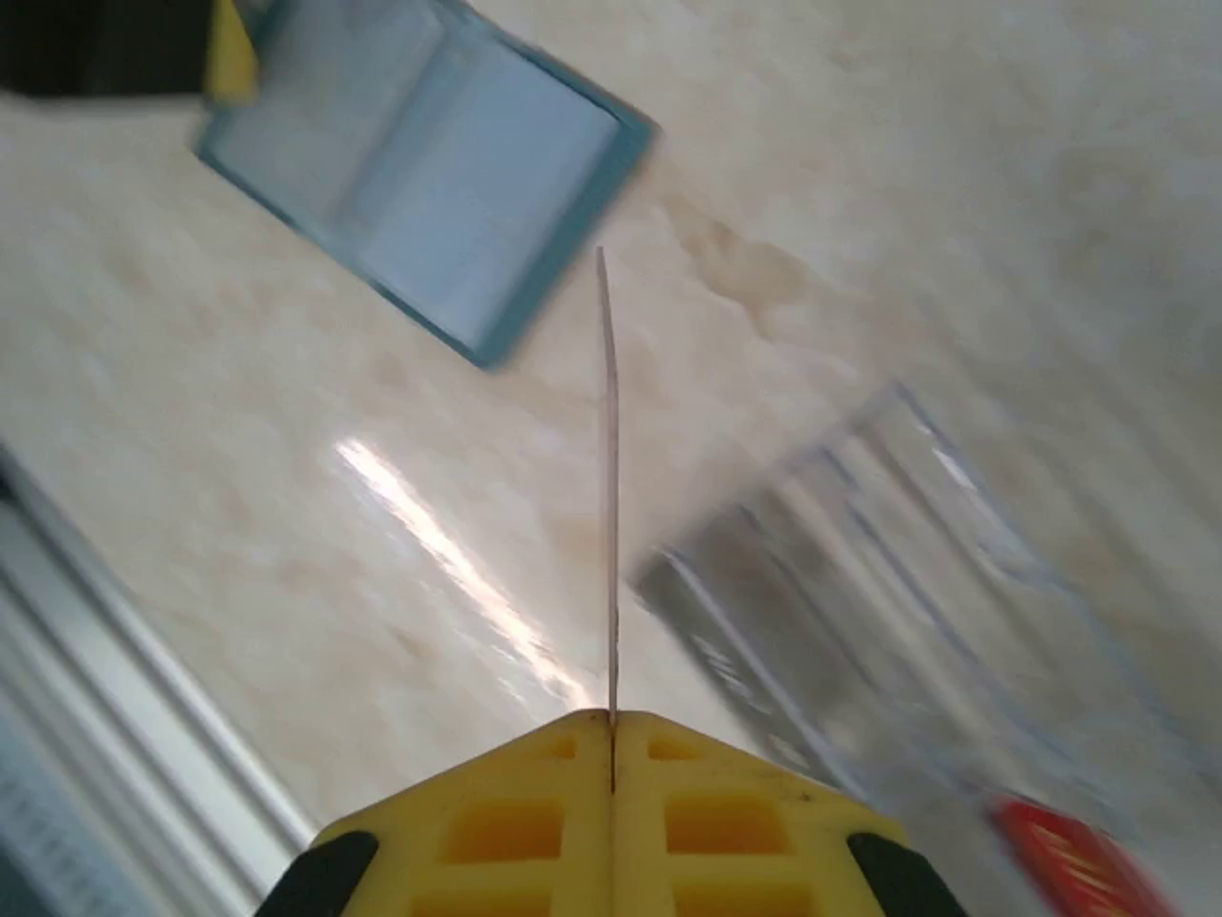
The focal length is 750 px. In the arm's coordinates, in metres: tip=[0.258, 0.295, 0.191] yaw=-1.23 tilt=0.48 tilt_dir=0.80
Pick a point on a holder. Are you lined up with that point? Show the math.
Holder: pixel (432, 165)
Where the gripper would land: (724, 550)
Gap right in the image ~ -0.105 m
Gap up in the image ~ 0.141 m
Image right, in the arm's axes = (cos(yaw), sin(yaw)) = (cos(-1.23), sin(-1.23)) = (0.334, -0.942)
Image up, in the arm's axes = (-sin(yaw), cos(yaw)) = (0.942, 0.334)
Move = gap right * image right + gap up * image up = -0.105 * (0.334, -0.942) + 0.141 * (0.942, 0.334) = (0.098, 0.146) m
Goal = tip + move = (0.258, 0.295) + (0.098, 0.146) = (0.356, 0.441) m
Distance to move = sqrt(0.098**2 + 0.146**2) = 0.176 m
Lined up (within 0.02 m)? 0.176 >= 0.02, so no
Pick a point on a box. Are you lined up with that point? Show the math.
Box: pixel (858, 591)
Where the gripper would land: (724, 550)
Gap right in the image ~ 0.047 m
Gap up in the image ~ -0.014 m
Image right, in the arm's axes = (cos(yaw), sin(yaw)) = (cos(-1.23), sin(-1.23)) = (0.334, -0.942)
Image up, in the arm's axes = (-sin(yaw), cos(yaw)) = (0.942, 0.334)
Move = gap right * image right + gap up * image up = 0.047 * (0.334, -0.942) + (-0.014) * (0.942, 0.334) = (0.003, -0.049) m
Goal = tip + move = (0.258, 0.295) + (0.003, -0.049) = (0.261, 0.246) m
Distance to move = sqrt(0.003**2 + (-0.049)**2) = 0.049 m
Lined up (within 0.02 m)? 0.049 >= 0.02, so no
